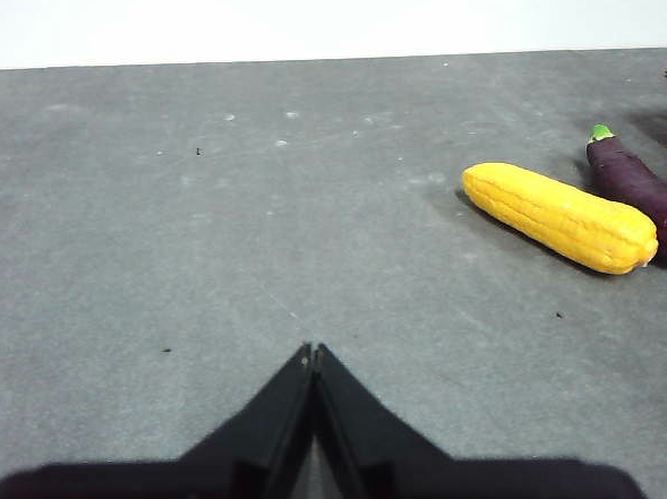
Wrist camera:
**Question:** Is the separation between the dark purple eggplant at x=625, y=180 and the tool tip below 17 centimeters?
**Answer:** No

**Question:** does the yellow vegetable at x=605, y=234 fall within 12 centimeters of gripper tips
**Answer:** No

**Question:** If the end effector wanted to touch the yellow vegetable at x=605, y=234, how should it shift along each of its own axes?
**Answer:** Right: 17.1 centimeters, down: 2.2 centimeters, forward: 17.4 centimeters

